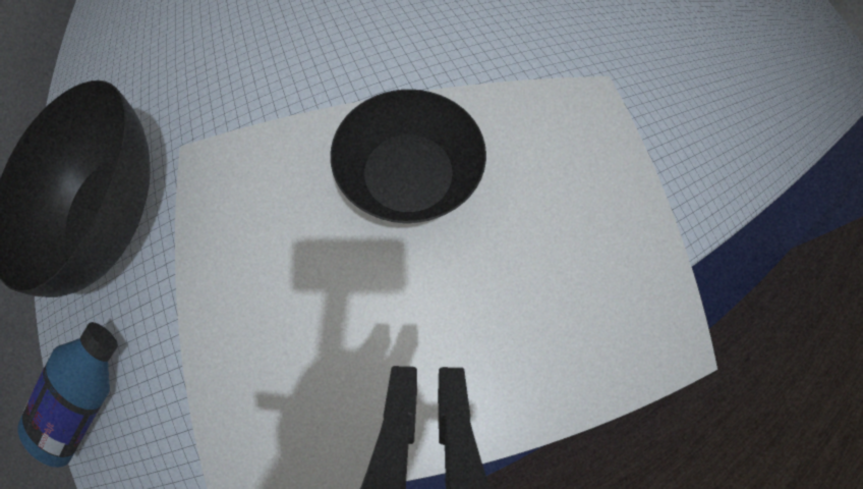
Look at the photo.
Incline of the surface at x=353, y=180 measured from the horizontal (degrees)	56
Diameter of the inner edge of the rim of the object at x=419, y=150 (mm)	103
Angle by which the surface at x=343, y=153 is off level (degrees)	61
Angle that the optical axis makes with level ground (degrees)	73
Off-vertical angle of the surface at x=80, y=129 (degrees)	26
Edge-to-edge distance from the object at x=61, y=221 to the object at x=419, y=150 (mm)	150
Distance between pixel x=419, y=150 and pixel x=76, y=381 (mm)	319
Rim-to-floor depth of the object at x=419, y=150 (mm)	32
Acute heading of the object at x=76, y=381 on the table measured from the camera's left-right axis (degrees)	52
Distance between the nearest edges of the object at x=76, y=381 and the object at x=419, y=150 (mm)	214
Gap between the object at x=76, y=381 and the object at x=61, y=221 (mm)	27
